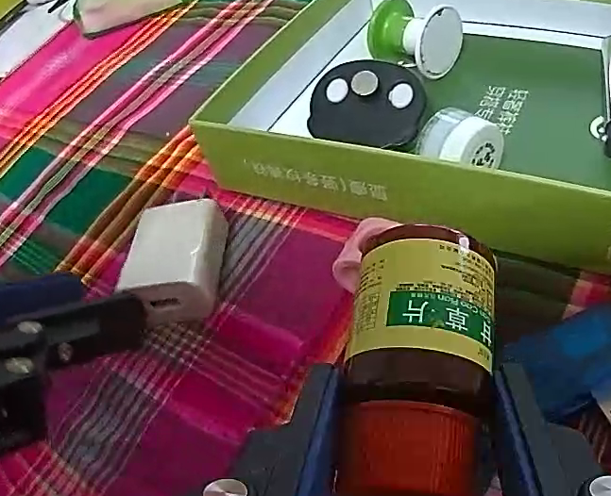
1. i need the depth for the spot at pixel (526, 449)
[cm]
8.5 centimetres.
2. Which is closer to where the photo was taken from, the spot at pixel (129, 365) or the spot at pixel (476, 48)?
The spot at pixel (129, 365).
3. From the camera, how far is the spot at pixel (326, 231)? [cm]
20.5 centimetres.
4. Identify the one closer to the camera: the spot at pixel (125, 480) or the spot at pixel (608, 429).
The spot at pixel (608, 429).
5. What's the straight distance from the spot at pixel (326, 231) over to the spot at pixel (51, 206)? [cm]
15.0 centimetres.
